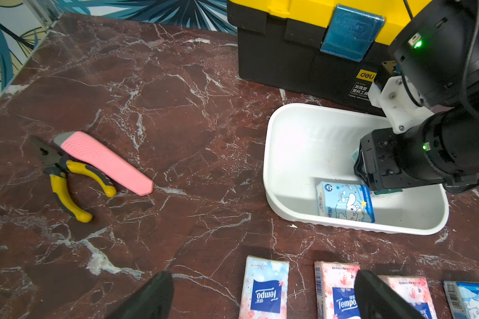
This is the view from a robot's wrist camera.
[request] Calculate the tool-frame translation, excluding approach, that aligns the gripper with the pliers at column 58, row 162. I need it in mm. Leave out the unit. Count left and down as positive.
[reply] [+283, +24]
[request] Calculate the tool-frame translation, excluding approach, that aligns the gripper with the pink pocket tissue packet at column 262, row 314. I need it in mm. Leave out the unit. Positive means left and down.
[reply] [+1, +137]
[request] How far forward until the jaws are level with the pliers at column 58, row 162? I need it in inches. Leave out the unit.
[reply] 7
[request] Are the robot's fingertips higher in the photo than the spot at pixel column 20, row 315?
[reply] yes
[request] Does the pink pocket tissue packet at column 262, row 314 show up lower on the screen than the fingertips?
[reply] yes
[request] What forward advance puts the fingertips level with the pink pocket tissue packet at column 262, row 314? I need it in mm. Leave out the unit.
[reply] 57
